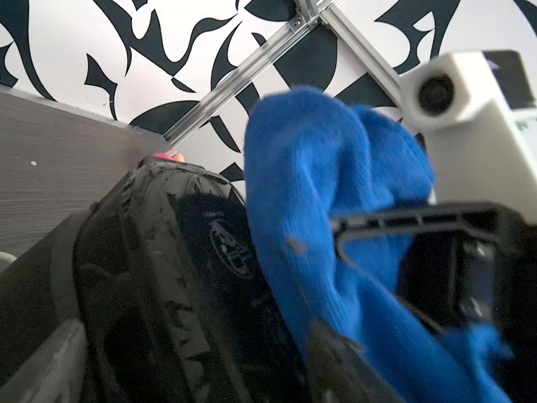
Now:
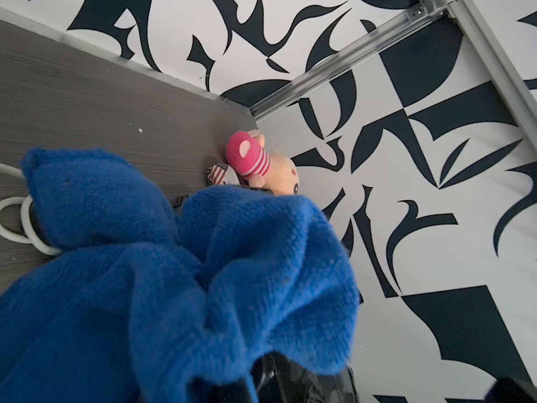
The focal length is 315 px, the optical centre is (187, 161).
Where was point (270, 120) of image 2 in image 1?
[186, 144]
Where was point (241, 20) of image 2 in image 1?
[138, 35]
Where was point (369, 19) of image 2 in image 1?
[259, 32]
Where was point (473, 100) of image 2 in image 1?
[359, 91]
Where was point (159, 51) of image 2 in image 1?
[49, 75]
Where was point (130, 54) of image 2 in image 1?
[12, 80]
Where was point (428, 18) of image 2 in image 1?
[307, 27]
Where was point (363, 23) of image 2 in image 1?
[255, 36]
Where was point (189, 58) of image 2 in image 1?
[87, 82]
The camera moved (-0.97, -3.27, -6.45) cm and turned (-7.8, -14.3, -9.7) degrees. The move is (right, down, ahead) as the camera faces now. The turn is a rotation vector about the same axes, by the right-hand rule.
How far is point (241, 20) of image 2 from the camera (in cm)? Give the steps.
In image 1: (138, 35)
Lens distortion: small, but non-square pixels can throw off triangulation
Depth ≈ 55.9 cm
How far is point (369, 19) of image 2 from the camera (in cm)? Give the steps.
In image 1: (259, 32)
Lens distortion: small, but non-square pixels can throw off triangulation
Depth ≈ 64.5 cm
